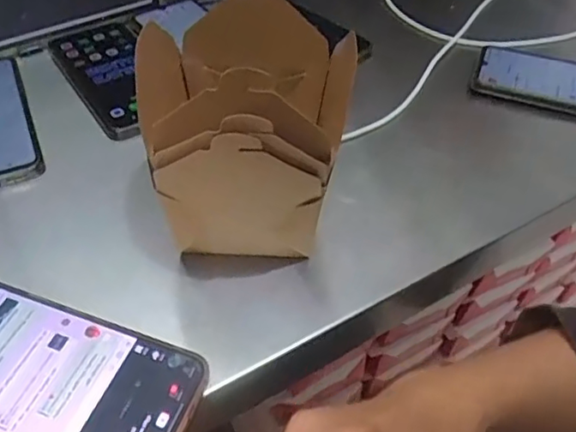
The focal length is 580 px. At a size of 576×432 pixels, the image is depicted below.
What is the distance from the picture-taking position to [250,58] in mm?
387

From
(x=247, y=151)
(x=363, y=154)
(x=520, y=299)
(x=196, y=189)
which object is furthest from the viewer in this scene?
(x=520, y=299)

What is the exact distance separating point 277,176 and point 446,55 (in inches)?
11.78

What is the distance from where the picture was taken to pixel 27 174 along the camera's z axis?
1.455 feet

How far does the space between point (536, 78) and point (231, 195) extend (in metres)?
0.345

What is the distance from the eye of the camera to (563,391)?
1.108 ft

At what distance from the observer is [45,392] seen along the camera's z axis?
31.9 cm

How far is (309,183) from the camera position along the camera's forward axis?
0.323 m

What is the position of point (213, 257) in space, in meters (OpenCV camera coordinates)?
(-0.050, 0.027, 0.395)

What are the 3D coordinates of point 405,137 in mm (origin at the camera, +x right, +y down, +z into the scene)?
(97, -65, 473)

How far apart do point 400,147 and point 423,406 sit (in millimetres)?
249

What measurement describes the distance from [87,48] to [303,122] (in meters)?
0.358

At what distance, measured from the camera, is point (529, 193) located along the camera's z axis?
444 mm

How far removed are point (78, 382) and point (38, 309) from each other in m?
0.057

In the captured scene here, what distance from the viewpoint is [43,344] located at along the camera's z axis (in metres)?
0.336

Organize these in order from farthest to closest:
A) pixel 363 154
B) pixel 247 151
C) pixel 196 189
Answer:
pixel 363 154
pixel 196 189
pixel 247 151

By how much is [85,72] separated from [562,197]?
43.2 cm

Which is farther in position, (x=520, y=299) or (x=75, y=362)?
(x=520, y=299)

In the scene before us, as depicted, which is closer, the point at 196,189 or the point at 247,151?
the point at 247,151

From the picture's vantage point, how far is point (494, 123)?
49.9 cm

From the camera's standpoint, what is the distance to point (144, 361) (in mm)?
331

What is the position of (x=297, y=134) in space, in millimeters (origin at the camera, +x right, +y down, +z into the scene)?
(5, -43, 296)

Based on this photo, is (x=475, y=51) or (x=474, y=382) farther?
(x=475, y=51)
